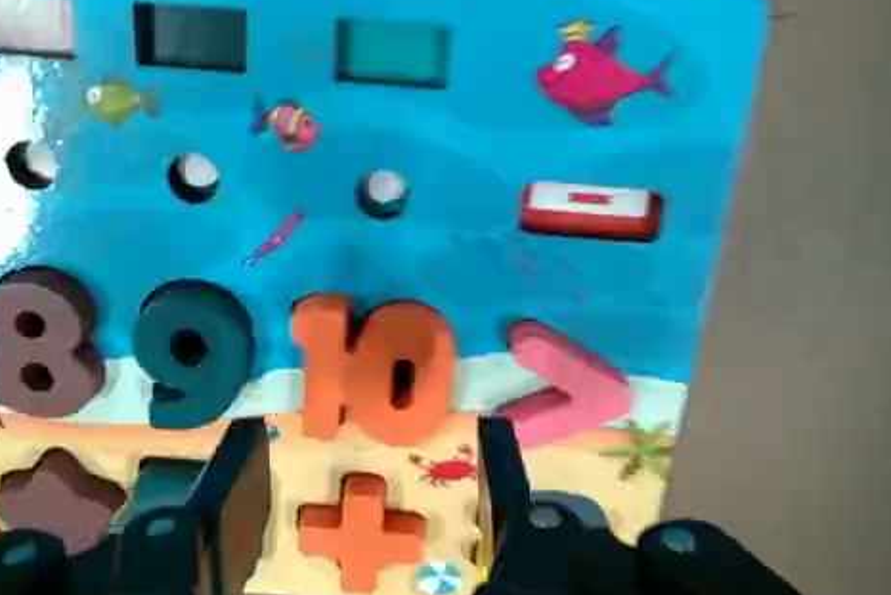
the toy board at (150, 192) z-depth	190mm
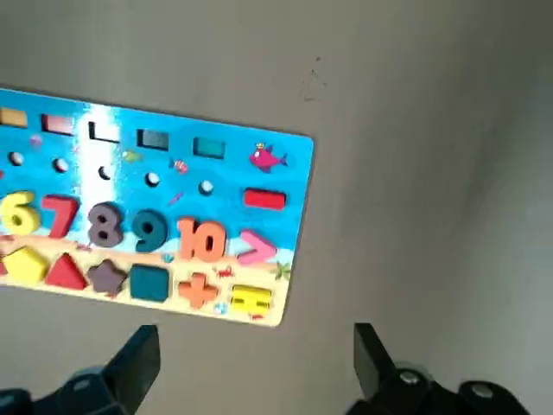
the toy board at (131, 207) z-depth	289mm
